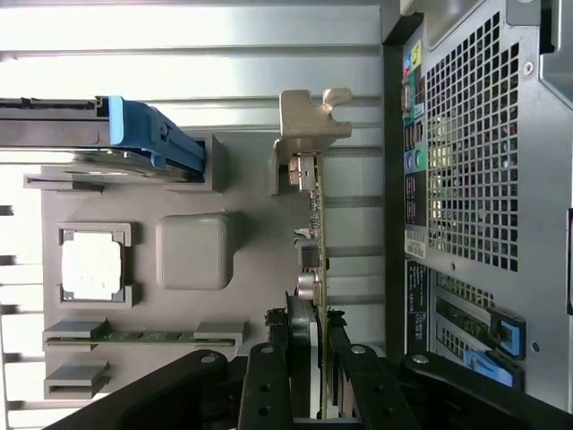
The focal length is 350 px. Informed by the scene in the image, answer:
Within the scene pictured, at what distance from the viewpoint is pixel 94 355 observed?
0.277m

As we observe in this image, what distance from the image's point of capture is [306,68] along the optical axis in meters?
0.275

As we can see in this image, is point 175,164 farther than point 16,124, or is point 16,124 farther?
point 175,164

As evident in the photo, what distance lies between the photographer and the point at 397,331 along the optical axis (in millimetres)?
272

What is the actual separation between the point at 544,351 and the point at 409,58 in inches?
7.90

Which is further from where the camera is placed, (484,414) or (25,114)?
(25,114)

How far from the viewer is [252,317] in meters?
0.279

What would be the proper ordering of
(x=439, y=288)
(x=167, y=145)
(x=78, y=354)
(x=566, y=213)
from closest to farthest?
(x=566, y=213) < (x=167, y=145) < (x=439, y=288) < (x=78, y=354)

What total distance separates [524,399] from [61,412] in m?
0.339

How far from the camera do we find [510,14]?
0.413 feet

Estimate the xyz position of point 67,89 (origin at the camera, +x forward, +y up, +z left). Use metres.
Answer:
(0.275, 0.103, 0.172)

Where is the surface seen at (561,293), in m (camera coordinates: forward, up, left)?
(0.120, -0.025, -0.095)

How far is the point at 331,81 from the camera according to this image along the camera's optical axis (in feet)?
0.906

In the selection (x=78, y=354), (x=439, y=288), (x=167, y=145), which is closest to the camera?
(x=167, y=145)

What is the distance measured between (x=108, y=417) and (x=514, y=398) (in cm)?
9.2

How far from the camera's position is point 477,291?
0.178m

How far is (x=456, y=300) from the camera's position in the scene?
0.753ft

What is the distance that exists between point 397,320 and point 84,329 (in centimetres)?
23.5

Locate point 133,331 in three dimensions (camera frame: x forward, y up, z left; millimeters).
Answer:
(273, -87, 118)

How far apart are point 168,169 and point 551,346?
181 mm

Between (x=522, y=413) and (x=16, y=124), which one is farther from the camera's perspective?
(x=16, y=124)

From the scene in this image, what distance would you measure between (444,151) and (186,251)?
0.155 meters

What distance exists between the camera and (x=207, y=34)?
10.76 inches
